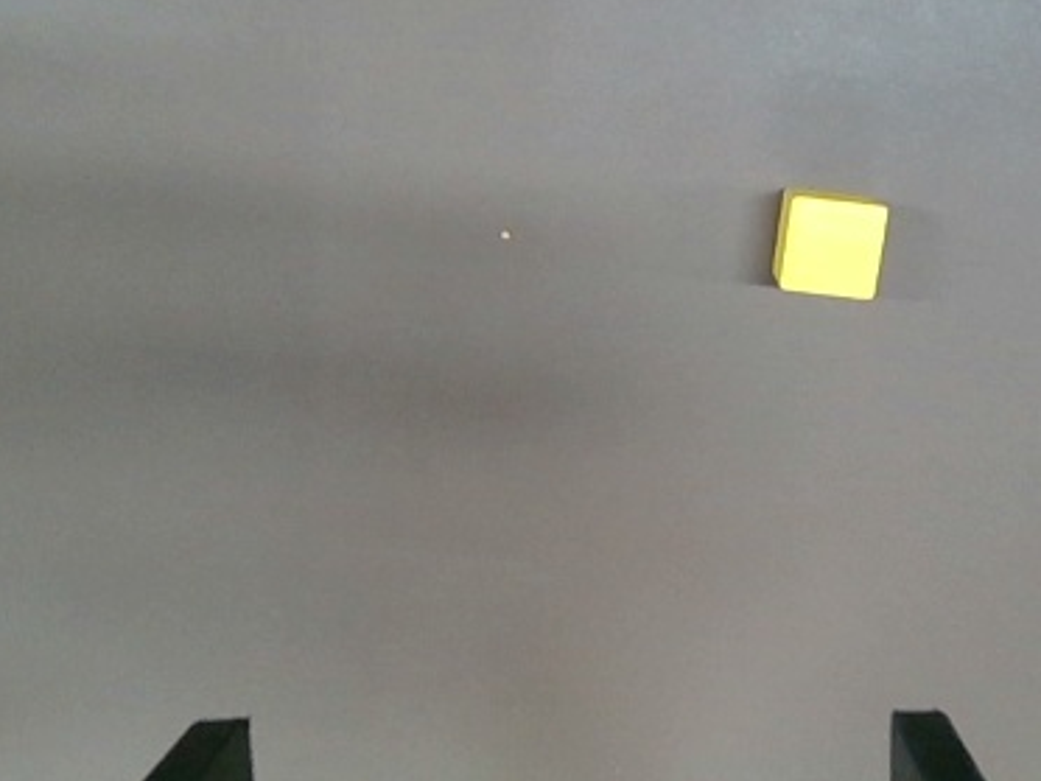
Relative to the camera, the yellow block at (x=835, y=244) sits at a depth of 56 cm.
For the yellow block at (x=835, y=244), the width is 6 cm.
